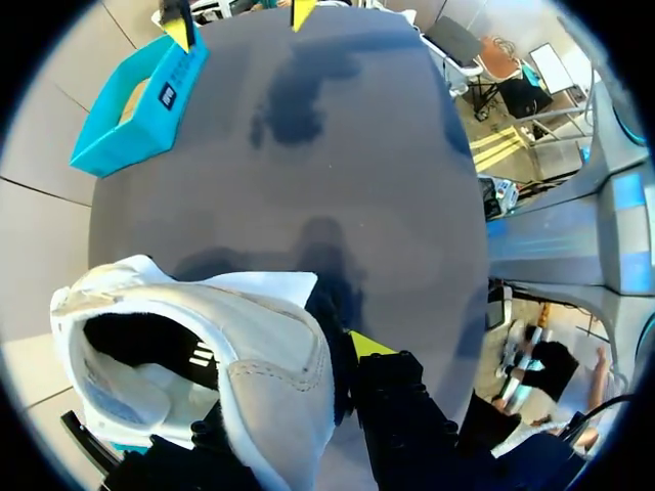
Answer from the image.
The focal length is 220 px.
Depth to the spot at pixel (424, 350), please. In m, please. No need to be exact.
About 0.33 m.
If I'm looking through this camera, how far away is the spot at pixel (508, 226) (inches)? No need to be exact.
22 in.
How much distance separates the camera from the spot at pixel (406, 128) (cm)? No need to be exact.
It's about 36 cm away.
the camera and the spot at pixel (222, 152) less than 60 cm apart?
yes
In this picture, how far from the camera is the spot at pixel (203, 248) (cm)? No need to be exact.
Roughly 33 cm from the viewpoint.
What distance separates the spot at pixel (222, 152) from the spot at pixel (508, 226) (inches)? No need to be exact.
Just about 34 in.
